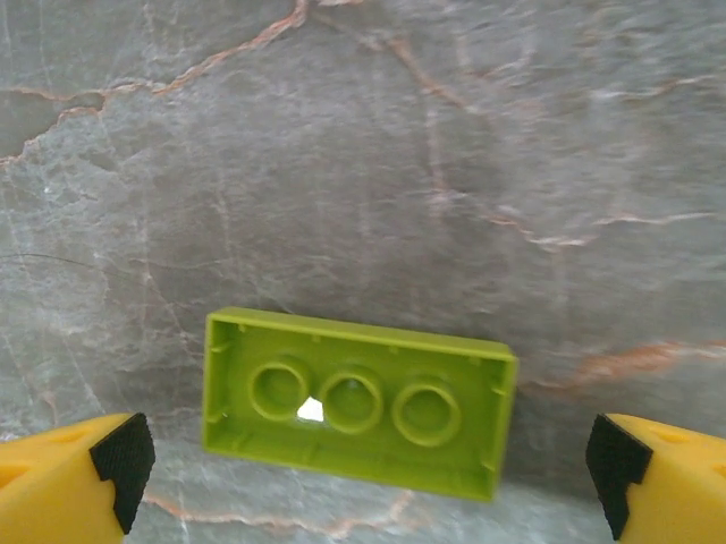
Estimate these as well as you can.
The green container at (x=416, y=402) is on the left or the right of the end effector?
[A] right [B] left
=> [A] right
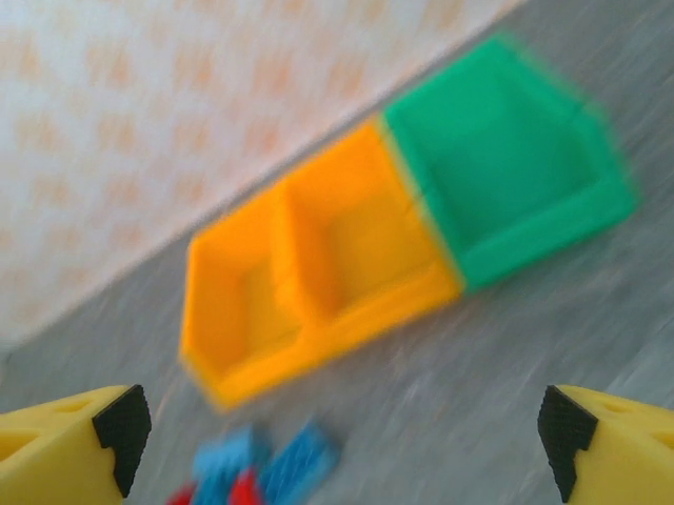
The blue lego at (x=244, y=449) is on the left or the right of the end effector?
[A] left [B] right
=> [A] left
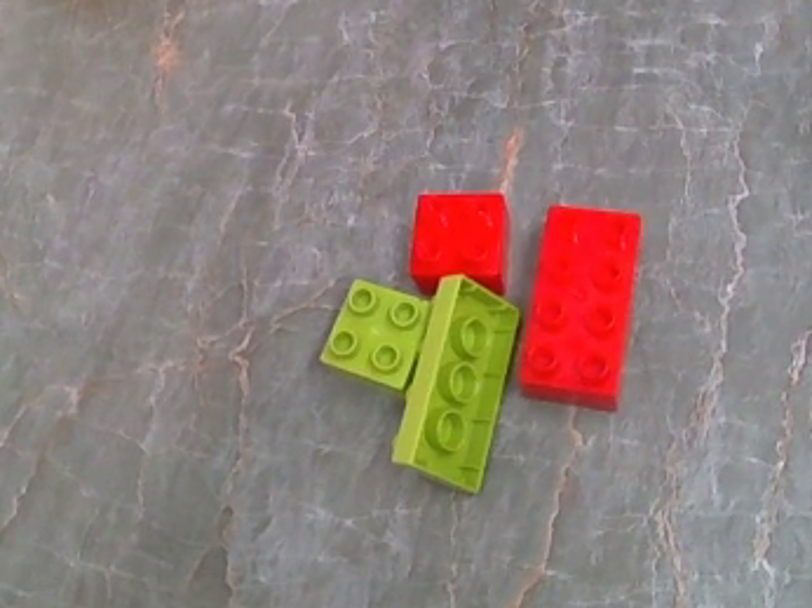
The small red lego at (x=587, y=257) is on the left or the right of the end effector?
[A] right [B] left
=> [A] right
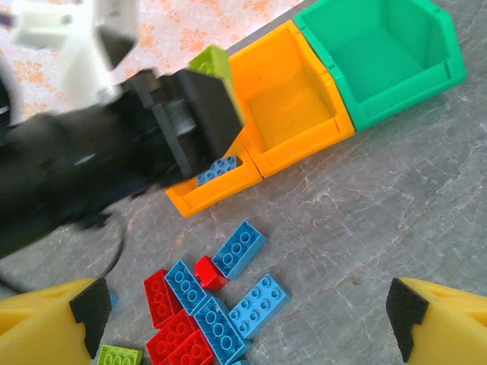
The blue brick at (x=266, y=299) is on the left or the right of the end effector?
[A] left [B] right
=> [B] right
